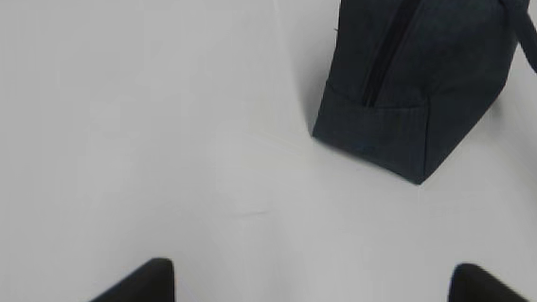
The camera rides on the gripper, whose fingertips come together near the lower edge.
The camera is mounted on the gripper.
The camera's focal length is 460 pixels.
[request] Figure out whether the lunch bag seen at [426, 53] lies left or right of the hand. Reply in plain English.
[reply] Hmm, right.
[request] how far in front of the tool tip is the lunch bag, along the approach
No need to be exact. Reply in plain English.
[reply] Around 255 mm to go.
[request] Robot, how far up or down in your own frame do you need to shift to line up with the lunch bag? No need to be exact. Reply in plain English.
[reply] Estimate: 25 mm up.
